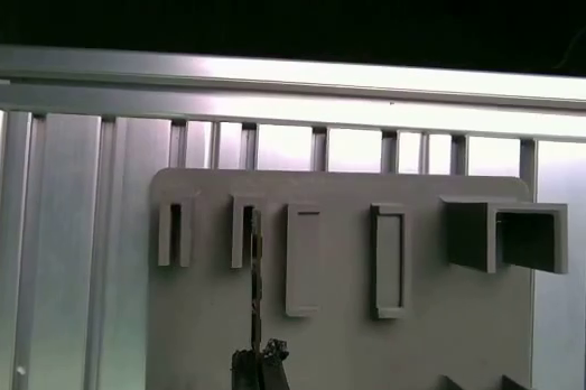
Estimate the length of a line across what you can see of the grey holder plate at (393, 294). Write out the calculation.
Physical size ≈ 20.8 cm
Opposite edges: (149, 300), (531, 311)
Apparent size = √((531 − 149)² + (311 − 300)²) = 382 px
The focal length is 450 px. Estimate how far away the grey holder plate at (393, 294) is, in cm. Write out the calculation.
Depth = focal length × physical size / apparent size = 450 × 20.8 / 382 = 24.5 cm
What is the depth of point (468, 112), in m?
0.250
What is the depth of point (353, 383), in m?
0.237
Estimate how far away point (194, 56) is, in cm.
24.9
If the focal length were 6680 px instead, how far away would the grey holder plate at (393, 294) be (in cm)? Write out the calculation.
Depth = focal length × physical size / apparent size = 6680 × 20.8 / 382 = 363.7 cm
